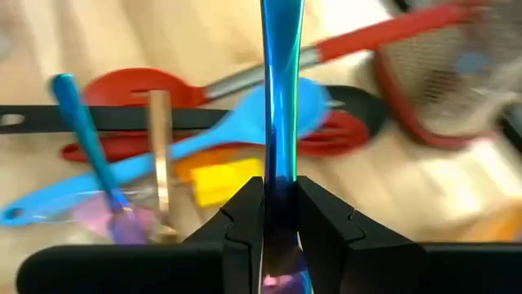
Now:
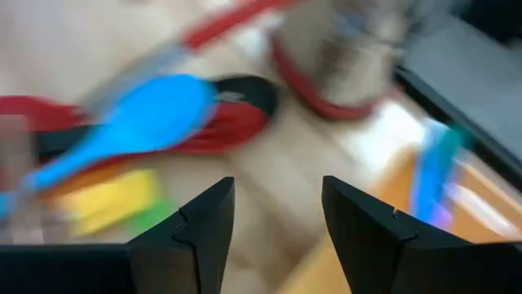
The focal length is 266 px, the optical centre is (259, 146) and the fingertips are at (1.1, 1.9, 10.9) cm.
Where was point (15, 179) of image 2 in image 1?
[160, 144]
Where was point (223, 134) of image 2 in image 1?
[327, 138]
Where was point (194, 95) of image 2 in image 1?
[313, 100]
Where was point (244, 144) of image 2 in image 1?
[340, 151]
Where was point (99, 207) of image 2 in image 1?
[219, 185]
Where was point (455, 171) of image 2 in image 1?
out of view
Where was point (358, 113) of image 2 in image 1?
[453, 145]
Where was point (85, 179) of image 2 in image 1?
[204, 157]
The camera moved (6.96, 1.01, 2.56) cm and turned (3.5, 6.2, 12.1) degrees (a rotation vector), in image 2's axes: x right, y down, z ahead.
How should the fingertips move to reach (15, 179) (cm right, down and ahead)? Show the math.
In image 1: (160, 144)
Lens distortion: small
Corrected for the turn = (160, 144) rotated by (-3.5, -6.2, -12.1) degrees = (129, 185)
Parallax in x = 129 - 15 = 114 px
Pixels from centre = 129 - 259 = -130 px
Depth = (focal length * move right - pixels from centre * move ahead) / parallax = (266 * 6.96 - (-130) * 2.56) / 114 = (1851.36 - (-332.8)) / 114 = 2184.16 / 114 = 19.2 cm
Right of the camera: about -17.9 cm
Down from the camera: about 2.4 cm
Offset = (right, down, depth) - fingertips = (-17.9, 2.4, 19.2) - (1.1, 1.9, 10.9) = (-19.0, 0.5, 8.3) cm
Would the fingertips close on that exact spot? no
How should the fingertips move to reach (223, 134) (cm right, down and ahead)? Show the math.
In image 1: (327, 138)
Lens distortion: small
Corrected for the turn = (327, 138) rotated by (-3.5, -6.2, -12.1) degrees = (296, 143)
Parallax in x = 296 - 223 = 73 px
Pixels from centre = 296 - 259 = 37 px
Depth = (focal length * move right - pixels from centre * move ahead) / parallax = (266 * 6.96 - 37 * 2.56) / 73 = (1851.36 - 94.72) / 73 = 1756.64 / 73 = 24.1 cm
Right of the camera = (x - centre x) * depth / focal length = (223 - 259) * 24.1 / 266 = -3.3 cm
Down from the camera = (y - centre y) * depth / focal length = (134 - 146) * 24.1 / 266 = -1.1 cm
Offset = (right, down, depth) - fingertips = (-3.3, -1.1, 24.1) - (1.1, 1.9, 10.9) = (-4.4, -3.0, 13.2) cm
Would the fingertips close on that exact spot? no
